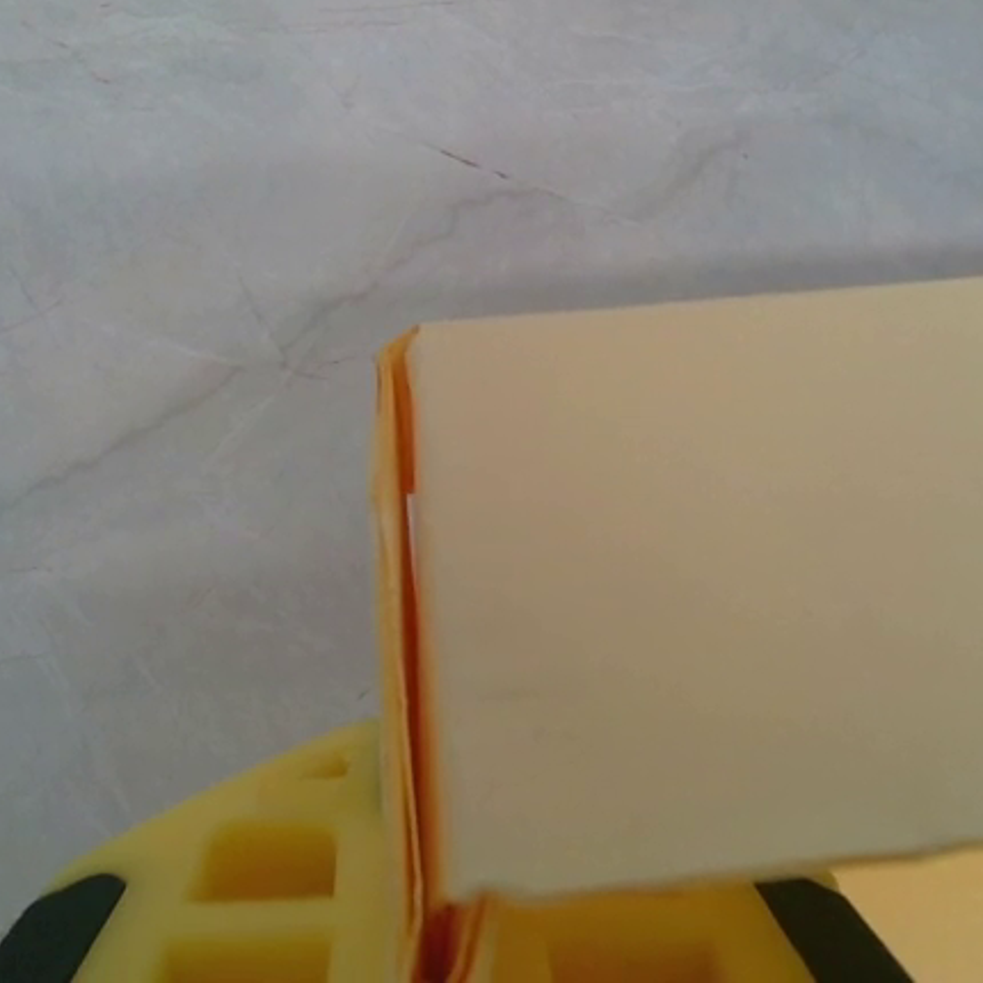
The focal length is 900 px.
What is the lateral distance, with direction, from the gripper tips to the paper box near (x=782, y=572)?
0.8 inches to the right
